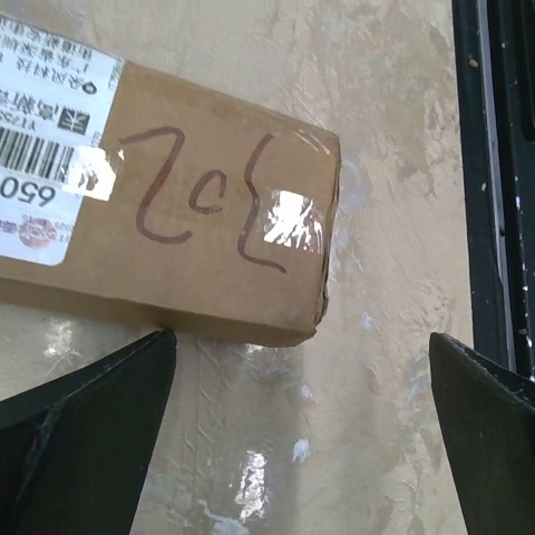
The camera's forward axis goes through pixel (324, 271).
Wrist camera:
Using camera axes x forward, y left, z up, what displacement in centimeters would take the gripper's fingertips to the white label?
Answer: (-3.1, 7.0, 7.4)
